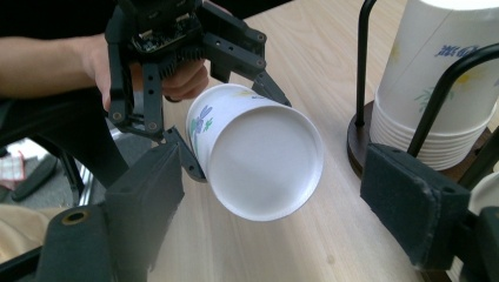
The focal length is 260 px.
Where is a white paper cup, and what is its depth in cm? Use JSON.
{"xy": [255, 139], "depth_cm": 11.0}
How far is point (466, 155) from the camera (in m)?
0.196
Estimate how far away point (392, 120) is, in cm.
17.9
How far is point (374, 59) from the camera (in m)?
0.305
